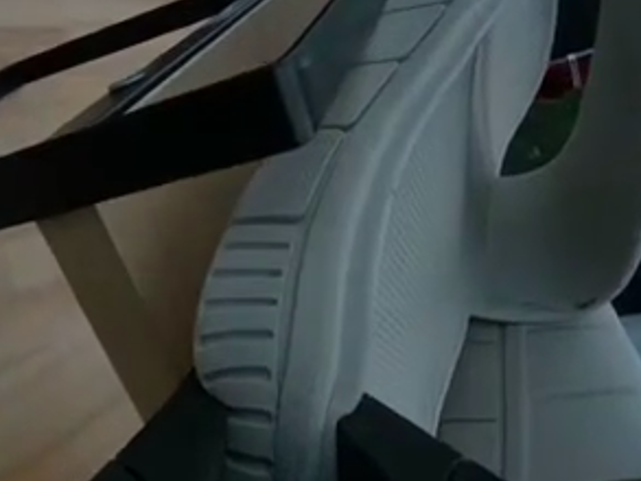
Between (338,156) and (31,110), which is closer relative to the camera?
(338,156)

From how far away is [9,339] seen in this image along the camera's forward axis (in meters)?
0.267

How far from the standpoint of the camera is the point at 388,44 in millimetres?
123

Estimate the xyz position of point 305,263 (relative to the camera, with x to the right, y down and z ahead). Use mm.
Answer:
(-2, 3, 94)

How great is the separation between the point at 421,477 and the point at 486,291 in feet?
0.471

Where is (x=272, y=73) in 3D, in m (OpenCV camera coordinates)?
(-0.006, -0.021, 0.092)

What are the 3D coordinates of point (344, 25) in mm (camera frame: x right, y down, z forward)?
(3, -35, 120)

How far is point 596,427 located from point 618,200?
0.059 meters

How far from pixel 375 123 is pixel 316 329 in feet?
0.116

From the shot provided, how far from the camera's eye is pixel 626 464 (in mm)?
181

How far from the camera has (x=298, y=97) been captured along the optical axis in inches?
3.84

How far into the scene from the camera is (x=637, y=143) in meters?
0.194

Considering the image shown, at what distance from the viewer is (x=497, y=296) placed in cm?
21.1

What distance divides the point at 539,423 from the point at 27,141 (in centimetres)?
23.5

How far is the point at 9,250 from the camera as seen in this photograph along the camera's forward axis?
0.909ft

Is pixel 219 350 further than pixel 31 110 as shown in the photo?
No

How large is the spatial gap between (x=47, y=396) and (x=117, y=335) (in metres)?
0.192

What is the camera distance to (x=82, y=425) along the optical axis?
298 mm

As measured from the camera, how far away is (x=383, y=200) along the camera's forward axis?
104 mm

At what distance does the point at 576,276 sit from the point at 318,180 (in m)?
0.128

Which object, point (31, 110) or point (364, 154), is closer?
point (364, 154)
